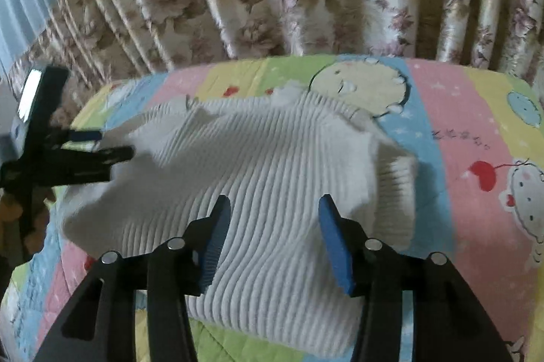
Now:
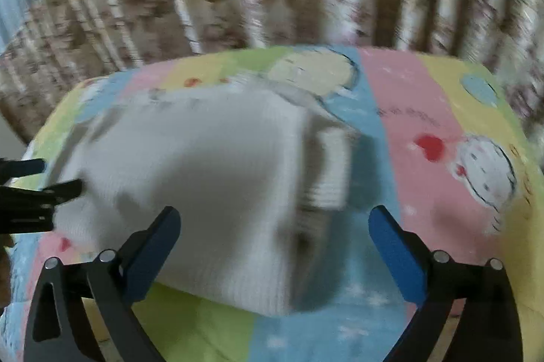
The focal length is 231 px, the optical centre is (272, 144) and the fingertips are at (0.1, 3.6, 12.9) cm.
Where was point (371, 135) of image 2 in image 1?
[428, 161]
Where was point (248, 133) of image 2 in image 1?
[303, 157]
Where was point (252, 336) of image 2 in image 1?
out of view
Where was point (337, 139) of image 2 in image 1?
[405, 169]
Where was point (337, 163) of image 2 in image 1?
[407, 197]
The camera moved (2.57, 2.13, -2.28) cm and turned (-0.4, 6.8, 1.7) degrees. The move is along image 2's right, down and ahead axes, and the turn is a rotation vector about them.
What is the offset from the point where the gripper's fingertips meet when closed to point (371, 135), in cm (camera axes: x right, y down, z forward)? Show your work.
Match in image 1: (428, 161)
Lens distortion: too large to triangulate
Estimated depth ≈ 23.4 cm
Right of the camera ≈ 10.7 cm
Down from the camera ≈ -1.0 cm
From the fingertips = (right, down, depth) - fingertips = (10.7, -1.0, 23.4) - (0.1, 3.6, 12.9) = (10.6, -4.6, 10.5) cm
Between the fingers? no
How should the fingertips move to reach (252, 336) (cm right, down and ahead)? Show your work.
Match in image 1: out of view, so can't triangulate
Estimated depth ≈ 12.6 cm
Right of the camera ≈ -1.5 cm
Down from the camera ≈ 14.2 cm
From the fingertips = (right, down, depth) - fingertips = (-1.5, 14.2, 12.6) - (0.1, 3.6, 12.9) = (-1.6, 10.6, -0.3) cm
Between the fingers? no
